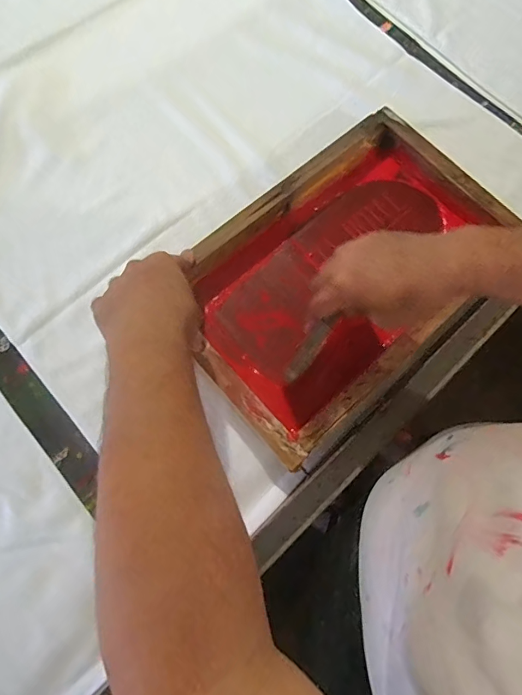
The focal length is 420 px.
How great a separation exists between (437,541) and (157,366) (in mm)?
235

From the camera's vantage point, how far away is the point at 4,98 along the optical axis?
0.578 m

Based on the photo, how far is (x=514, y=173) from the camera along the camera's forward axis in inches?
23.05

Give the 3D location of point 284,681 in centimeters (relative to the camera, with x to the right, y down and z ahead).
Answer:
(1.1, 15.7, 20.8)

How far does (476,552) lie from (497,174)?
1.747 feet

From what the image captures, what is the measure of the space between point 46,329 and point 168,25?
0.502 metres

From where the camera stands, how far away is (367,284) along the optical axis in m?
0.356

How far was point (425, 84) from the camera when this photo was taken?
621mm

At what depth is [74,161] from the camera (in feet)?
1.888

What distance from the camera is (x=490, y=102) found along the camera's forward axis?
612 mm

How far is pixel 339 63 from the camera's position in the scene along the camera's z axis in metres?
0.621

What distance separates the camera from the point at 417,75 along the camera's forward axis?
0.624m

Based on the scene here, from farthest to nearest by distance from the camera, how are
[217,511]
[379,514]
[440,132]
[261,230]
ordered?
[440,132] → [261,230] → [379,514] → [217,511]

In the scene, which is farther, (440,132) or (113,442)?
(440,132)

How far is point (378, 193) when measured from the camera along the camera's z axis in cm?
56.2

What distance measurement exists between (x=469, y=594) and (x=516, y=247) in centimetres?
24.3

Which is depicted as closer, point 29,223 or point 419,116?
point 29,223

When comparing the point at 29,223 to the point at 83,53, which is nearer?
the point at 29,223

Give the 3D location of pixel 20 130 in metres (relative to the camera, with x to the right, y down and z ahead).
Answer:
(-0.328, -0.299, 0.576)

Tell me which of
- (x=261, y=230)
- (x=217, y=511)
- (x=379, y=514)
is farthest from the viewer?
(x=261, y=230)

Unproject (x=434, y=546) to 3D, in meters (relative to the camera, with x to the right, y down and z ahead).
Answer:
(0.124, 0.141, 0.306)

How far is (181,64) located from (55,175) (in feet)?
0.838

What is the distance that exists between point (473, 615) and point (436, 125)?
2.011 feet
